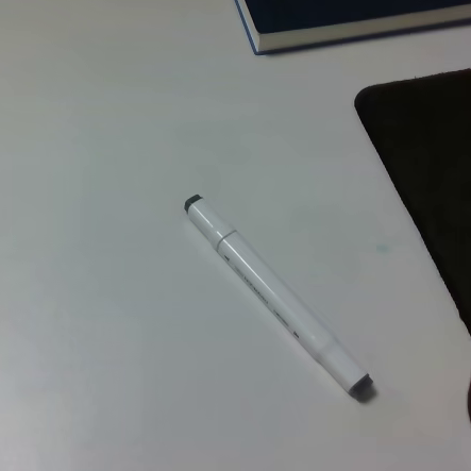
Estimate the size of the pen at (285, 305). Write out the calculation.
Actual span: about 15.6 cm
Opposite edges: (189, 199), (364, 391)
Span in pixels = sqrt((364 - 189)^2 + (391 - 199)^2) = 260 px
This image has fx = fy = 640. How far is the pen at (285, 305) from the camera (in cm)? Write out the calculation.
Distance = focal length * actual span / span in pixels = 640 * 15.6 / 260 = 38.4 cm
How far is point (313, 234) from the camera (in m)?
0.416
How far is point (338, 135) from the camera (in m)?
0.459
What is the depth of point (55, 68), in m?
0.496
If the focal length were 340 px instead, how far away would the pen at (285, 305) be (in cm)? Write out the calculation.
Distance = focal length * actual span / span in pixels = 340 * 15.6 / 260 = 20.4 cm
